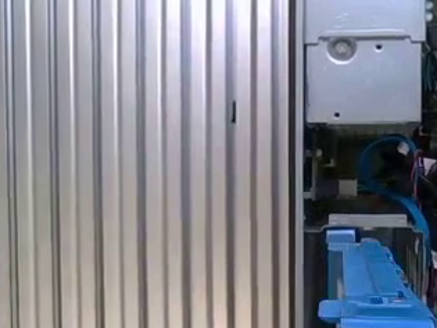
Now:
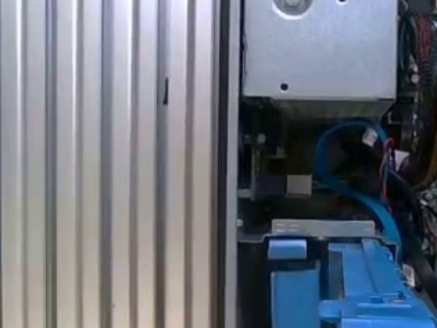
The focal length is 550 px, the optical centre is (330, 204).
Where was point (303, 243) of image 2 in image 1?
[352, 232]
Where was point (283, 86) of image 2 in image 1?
[336, 114]
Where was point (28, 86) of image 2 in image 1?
[123, 110]
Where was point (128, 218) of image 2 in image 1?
[204, 217]
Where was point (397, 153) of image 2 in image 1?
[426, 160]
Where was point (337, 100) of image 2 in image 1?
[376, 124]
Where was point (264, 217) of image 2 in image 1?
[320, 213]
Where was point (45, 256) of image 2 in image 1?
[138, 248]
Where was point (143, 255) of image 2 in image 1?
[217, 247]
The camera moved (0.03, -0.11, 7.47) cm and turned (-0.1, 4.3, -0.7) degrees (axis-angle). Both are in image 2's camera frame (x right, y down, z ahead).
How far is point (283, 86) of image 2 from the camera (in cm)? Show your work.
Match in image 1: (336, 114)
Lens distortion: small
Corrected for the turn = (336, 114) rotated by (0.1, -4.3, 0.7) degrees = (296, 113)
Disparity in y = 113 − 86 = 27 px
Pixels from centre = 113 − 204 = -91 px
Depth = (focal length × move down − pixels from centre × move ahead) / disparity = (550 × (-0.11) − (-91) × 7.47) / 27 = (-60.5 − (-679.77)) / 27 = 619.27 / 27 = 22.9 cm
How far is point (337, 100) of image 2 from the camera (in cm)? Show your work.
Match in image 1: (376, 124)
Lens distortion: small
Corrected for the turn = (376, 124) rotated by (0.1, -4.3, 0.7) degrees = (336, 124)
Disparity in y = 124 − 100 = 24 px
Pixels from centre = 124 − 204 = -80 px
Depth = (focal length × move down − pixels from centre × move ahead) / disparity = (550 × (-0.11) − (-80) × 7.47) / 24 = (-60.5 − (-597.6)) / 24 = 537.1 / 24 = 22.4 cm
